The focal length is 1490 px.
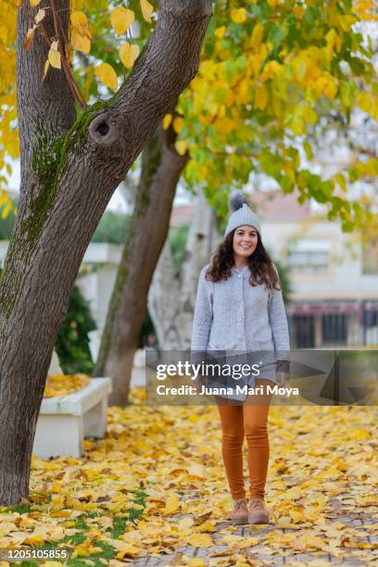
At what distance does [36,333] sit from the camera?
921 centimetres

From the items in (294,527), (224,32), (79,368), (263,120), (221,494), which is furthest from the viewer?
(79,368)

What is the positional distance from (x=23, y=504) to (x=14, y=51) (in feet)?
19.7

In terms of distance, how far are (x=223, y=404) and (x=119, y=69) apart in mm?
7658

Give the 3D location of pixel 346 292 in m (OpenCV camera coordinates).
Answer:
(7.56, 0.42, 71.30)

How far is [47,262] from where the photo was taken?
30.0ft

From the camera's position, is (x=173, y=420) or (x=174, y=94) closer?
(x=174, y=94)

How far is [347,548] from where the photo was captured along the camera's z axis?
7675mm

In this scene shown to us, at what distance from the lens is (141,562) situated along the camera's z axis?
745 cm

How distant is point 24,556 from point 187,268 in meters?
16.8

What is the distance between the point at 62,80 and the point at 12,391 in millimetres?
2115

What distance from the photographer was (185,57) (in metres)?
8.94

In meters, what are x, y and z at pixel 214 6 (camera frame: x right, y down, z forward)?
(0.28, -3.05, 16.42)

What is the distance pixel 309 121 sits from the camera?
1342 cm

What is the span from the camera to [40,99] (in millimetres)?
9649

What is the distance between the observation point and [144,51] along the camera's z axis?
911 cm

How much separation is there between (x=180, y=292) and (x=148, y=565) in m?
16.7

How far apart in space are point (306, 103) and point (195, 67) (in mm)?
4989

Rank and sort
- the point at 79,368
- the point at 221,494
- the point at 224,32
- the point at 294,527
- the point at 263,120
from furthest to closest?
the point at 79,368 → the point at 263,120 → the point at 224,32 → the point at 221,494 → the point at 294,527

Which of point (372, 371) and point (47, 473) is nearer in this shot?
point (47, 473)

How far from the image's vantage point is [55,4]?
31.7ft

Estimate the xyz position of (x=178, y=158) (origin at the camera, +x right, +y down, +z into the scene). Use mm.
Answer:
(-124, -1454, 17369)

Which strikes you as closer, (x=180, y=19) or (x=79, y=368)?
(x=180, y=19)
